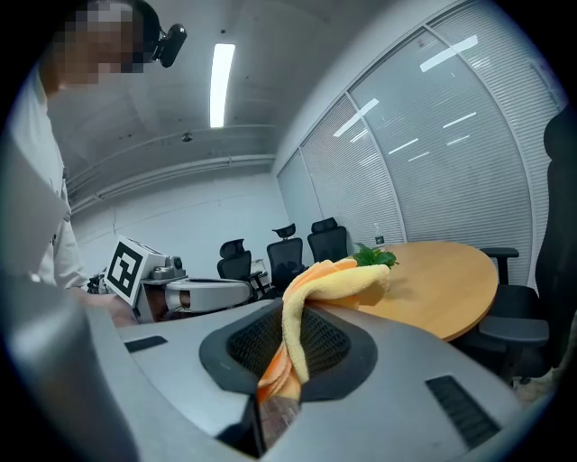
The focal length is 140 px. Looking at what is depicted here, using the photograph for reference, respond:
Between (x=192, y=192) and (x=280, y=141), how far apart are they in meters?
2.19

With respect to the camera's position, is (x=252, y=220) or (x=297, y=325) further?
(x=252, y=220)

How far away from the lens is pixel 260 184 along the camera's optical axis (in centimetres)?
306.5

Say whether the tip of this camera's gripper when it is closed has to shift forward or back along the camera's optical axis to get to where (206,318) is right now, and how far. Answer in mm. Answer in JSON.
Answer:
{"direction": "back", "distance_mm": 43}

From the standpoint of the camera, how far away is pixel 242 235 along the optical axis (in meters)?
2.79

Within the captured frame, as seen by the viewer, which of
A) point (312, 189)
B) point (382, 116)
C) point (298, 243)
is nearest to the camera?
point (382, 116)

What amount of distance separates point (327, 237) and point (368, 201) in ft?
2.25

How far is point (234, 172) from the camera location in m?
2.91

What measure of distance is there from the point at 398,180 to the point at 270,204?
251.9 centimetres

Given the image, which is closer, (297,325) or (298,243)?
(297,325)

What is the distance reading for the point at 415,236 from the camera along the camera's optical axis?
975 millimetres

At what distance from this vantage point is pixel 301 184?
233.6 cm

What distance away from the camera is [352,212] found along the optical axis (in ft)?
5.18

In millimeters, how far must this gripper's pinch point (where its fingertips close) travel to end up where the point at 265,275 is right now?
2840

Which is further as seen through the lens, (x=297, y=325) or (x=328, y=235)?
(x=328, y=235)

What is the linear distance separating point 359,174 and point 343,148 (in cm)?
39.1

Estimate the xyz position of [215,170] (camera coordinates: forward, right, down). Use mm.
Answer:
(2764, -1732, -1361)

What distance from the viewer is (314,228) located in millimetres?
1888

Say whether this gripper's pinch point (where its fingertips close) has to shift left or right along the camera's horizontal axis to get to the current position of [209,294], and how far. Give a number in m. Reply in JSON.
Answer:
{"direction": "left", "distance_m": 0.077}

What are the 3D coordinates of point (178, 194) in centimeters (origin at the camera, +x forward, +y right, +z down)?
(243.2, -244.6, -77.8)

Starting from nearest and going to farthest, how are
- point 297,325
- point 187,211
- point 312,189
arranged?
point 297,325 → point 312,189 → point 187,211

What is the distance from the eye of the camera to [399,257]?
73.0 cm

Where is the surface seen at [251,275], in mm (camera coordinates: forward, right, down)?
(1565, -484, 550)

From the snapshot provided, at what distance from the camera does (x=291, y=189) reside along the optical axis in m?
2.68

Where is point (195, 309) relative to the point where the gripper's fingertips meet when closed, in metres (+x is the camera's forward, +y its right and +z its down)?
(0.005, -0.092, 0.028)

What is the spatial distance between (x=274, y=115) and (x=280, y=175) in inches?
52.83

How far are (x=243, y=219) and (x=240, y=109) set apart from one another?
236.3 centimetres
